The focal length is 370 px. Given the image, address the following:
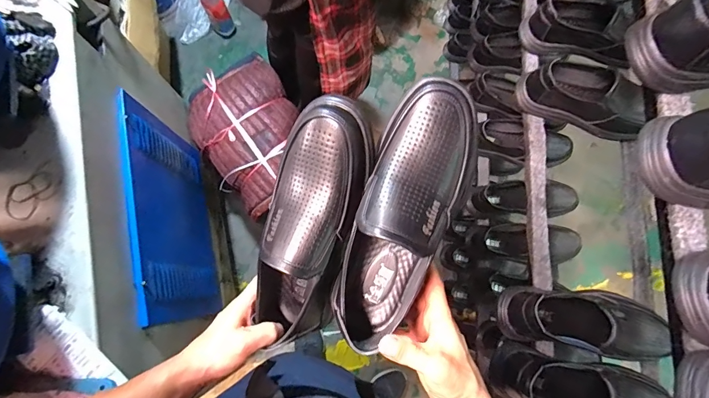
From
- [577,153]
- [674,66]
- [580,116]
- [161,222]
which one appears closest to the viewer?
[674,66]

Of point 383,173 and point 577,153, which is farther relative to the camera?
point 577,153

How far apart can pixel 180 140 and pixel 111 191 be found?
15.80 inches

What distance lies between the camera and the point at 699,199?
0.350 m

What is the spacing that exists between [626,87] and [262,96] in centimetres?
88.2

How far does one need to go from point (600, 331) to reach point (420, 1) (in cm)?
158.1

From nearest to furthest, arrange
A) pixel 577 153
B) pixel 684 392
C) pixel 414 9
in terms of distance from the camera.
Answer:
pixel 684 392 < pixel 577 153 < pixel 414 9

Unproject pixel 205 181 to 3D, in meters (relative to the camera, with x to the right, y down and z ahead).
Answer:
(-0.513, -0.060, 1.289)

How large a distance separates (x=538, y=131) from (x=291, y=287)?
56.2cm

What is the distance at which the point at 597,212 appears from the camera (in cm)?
144.3

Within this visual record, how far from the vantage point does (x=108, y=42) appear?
794mm

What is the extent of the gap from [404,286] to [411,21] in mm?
1535

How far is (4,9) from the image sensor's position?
654 millimetres

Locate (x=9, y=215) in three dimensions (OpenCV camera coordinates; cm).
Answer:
(-53.5, 2.5, 57.9)

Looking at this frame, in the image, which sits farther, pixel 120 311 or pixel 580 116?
pixel 580 116

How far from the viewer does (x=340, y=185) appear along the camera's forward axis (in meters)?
0.357

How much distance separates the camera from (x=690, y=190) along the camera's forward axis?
0.342 meters

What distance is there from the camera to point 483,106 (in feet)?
3.358

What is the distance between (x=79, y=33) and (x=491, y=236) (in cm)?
100.0

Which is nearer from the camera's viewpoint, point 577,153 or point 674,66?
point 674,66

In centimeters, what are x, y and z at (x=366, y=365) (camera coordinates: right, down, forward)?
(4.2, 57.3, 128.8)

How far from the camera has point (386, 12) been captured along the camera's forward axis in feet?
5.223

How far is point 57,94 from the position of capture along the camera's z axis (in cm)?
63.0
